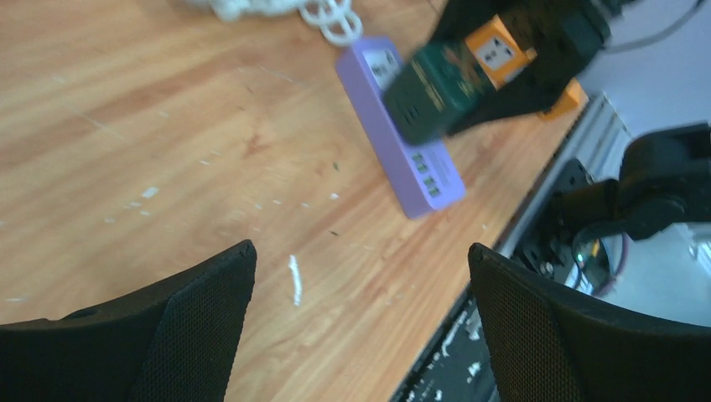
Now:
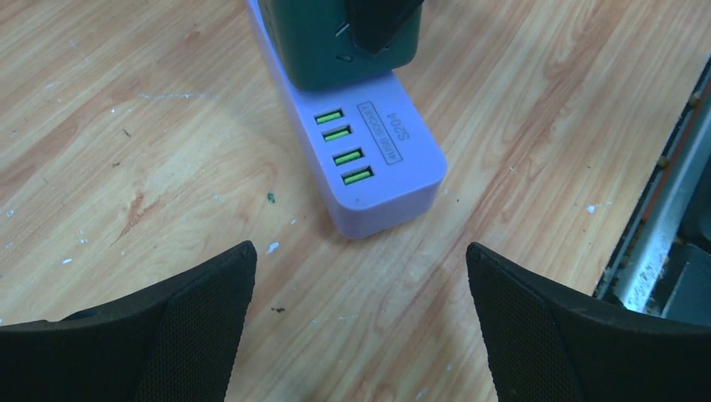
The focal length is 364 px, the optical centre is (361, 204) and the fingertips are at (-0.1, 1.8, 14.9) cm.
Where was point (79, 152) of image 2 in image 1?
[215, 89]
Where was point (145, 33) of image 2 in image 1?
[266, 23]
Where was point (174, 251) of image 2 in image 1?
[275, 179]
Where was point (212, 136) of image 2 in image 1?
[306, 115]
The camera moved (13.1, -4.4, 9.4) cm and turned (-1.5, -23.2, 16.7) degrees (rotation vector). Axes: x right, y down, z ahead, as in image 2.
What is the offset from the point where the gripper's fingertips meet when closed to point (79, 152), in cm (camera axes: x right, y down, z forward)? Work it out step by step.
Same point in image 1: (215, 89)
Lens distortion: small
Corrected for the turn = (215, 89) rotated by (1.5, 23.2, -16.7) degrees = (342, 112)
Parallax in x = 342 - 79 = 263 px
Pixels from centre = 342 - 361 = -19 px
Depth = (focal length · move right - pixels from centre · move ahead) / parallax = (364 · 13.1 - (-19) · 9.4) / 263 = (4768.4 - (-178.6)) / 263 = 4947 / 263 = 18.8 cm
Right of the camera ≈ -14.9 cm
Down from the camera ≈ -2.8 cm
Offset = (right, down, depth) - fingertips = (-14.9, -2.8, 18.8) - (-0.1, 1.8, 14.9) = (-14.8, -4.6, 3.9) cm
Would the fingertips close on that exact spot? no
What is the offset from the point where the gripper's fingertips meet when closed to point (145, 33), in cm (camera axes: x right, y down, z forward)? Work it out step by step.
Same point in image 1: (266, 23)
Lens distortion: small
Corrected for the turn = (266, 23) rotated by (1.5, 23.2, -16.7) degrees = (366, 33)
Parallax in x = 366 - 145 = 221 px
Pixels from centre = 366 - 361 = 5 px
Depth = (focal length · move right - pixels from centre · move ahead) / parallax = (364 · 13.1 - 5 · 9.4) / 221 = (4768.4 - 47) / 221 = 4721.4 / 221 = 21.4 cm
Right of the camera ≈ -12.9 cm
Down from the camera ≈ -10.2 cm
Offset = (right, down, depth) - fingertips = (-12.9, -10.2, 21.4) - (-0.1, 1.8, 14.9) = (-12.8, -12.0, 6.5) cm
Would the fingertips close on that exact spot? no
